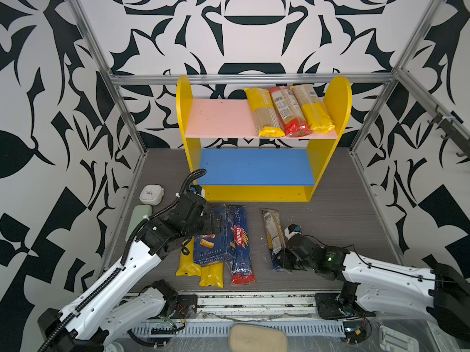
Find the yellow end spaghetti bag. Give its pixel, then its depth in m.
(318, 117), 0.719 m
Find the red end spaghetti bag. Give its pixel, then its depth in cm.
(290, 112), 72.9 cm
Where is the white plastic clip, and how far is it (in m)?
(390, 340), 0.677 m
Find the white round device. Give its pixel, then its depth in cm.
(150, 194), 100.1 cm
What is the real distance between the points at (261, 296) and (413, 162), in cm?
76.2
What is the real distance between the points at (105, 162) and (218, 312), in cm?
74.0
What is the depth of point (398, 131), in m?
0.938
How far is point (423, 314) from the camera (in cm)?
48.2
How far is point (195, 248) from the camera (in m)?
0.805
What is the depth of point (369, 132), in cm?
114.5
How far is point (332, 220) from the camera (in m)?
0.964
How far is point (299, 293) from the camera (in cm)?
78.8
